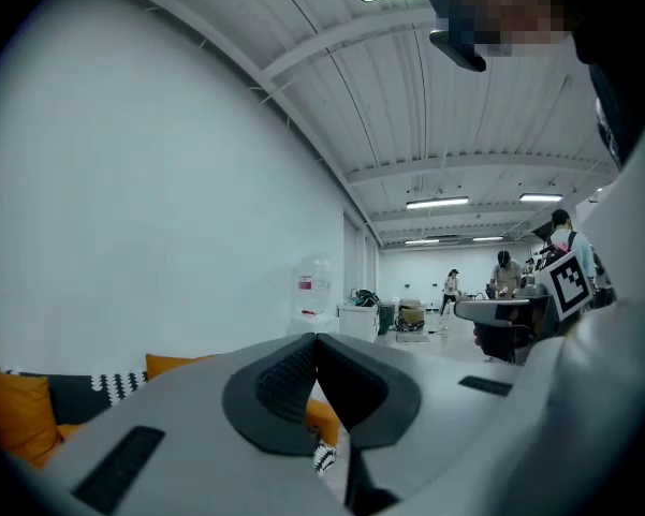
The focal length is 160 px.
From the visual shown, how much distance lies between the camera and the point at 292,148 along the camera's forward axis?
5.054 ft

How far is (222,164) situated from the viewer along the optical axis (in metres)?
0.854

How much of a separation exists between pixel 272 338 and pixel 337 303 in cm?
134.9

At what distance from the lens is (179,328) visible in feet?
1.990

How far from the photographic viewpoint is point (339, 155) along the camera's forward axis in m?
2.120

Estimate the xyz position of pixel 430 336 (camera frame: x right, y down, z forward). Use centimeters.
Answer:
(234.9, 170.1, 297.1)

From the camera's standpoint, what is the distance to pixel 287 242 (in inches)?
55.72

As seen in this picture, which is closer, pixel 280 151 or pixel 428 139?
pixel 280 151

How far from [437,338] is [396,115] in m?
3.928

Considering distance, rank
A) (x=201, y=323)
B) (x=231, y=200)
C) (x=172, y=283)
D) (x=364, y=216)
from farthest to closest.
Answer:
1. (x=364, y=216)
2. (x=231, y=200)
3. (x=201, y=323)
4. (x=172, y=283)

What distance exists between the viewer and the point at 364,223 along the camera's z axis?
4143mm

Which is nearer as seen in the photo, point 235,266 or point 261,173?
point 235,266

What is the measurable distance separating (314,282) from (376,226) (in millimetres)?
3904

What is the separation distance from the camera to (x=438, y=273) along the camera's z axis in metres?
4.707

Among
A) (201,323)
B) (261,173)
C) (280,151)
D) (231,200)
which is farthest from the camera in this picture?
(280,151)

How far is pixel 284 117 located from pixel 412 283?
17.892 feet

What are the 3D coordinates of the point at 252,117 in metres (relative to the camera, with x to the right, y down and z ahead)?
(-0.581, -1.190, 1.037)

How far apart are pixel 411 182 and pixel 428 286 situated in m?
3.676

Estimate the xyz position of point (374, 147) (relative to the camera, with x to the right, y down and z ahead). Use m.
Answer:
(0.718, -1.516, 1.921)

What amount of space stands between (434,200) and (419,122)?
5.186ft

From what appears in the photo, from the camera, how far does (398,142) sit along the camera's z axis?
1.760 meters

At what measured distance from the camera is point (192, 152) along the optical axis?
2.194 ft

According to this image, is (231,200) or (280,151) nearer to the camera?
(231,200)
